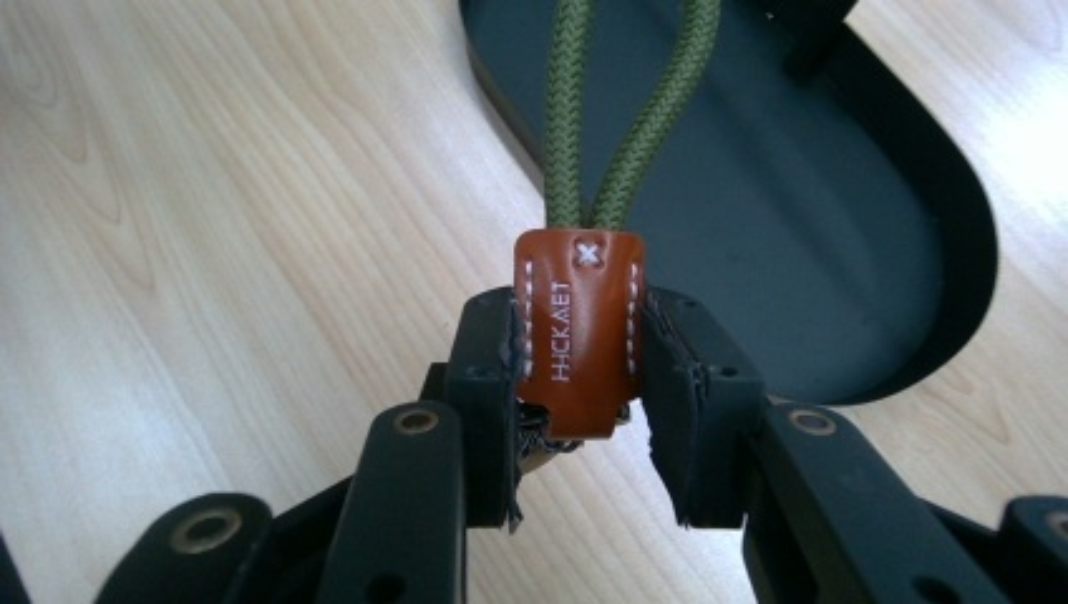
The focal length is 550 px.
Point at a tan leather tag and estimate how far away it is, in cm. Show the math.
Position in the image: (580, 268)
Edges: (579, 230), (579, 439)
Size in the image = 439 - 230 = 209 px
True size ≈ 3.3 cm
Depth = focal length · true size / size in the image = 550 · 3.3 / 209 = 8.7 cm
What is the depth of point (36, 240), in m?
0.260
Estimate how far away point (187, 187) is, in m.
0.266
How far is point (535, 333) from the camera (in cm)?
8.7
